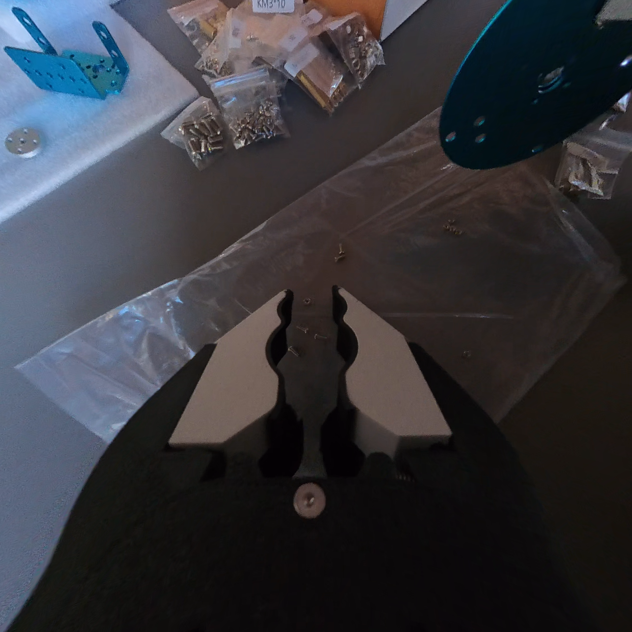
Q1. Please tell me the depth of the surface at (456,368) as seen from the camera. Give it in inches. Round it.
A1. 6 inches

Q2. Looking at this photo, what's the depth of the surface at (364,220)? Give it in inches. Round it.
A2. 7 inches

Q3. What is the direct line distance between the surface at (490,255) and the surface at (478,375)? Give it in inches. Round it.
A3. 3 inches

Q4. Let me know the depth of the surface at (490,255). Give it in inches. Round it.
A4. 7 inches

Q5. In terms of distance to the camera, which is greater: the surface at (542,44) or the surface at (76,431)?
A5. the surface at (76,431)

